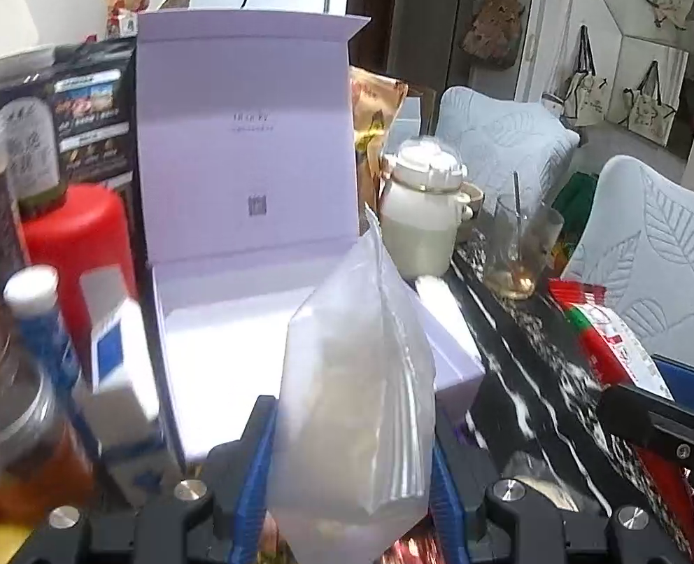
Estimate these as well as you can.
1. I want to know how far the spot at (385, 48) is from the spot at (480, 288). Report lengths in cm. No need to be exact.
374 centimeters
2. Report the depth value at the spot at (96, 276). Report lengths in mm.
260 millimeters
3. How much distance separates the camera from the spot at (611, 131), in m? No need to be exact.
2.01 meters
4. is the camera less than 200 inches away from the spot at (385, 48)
yep
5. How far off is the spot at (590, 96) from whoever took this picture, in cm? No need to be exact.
181 centimeters
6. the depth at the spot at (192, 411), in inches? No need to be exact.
12 inches
